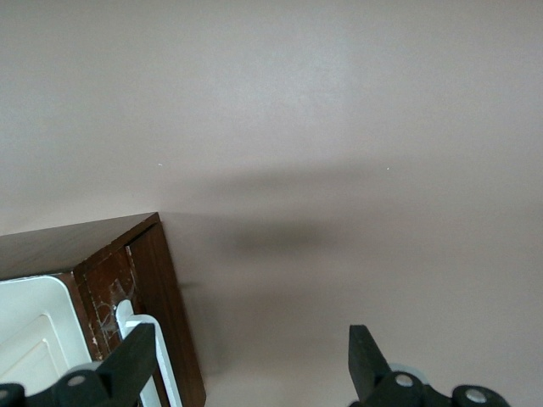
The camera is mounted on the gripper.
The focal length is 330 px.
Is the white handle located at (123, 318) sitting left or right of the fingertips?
left
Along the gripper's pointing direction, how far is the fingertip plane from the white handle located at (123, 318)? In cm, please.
18.5
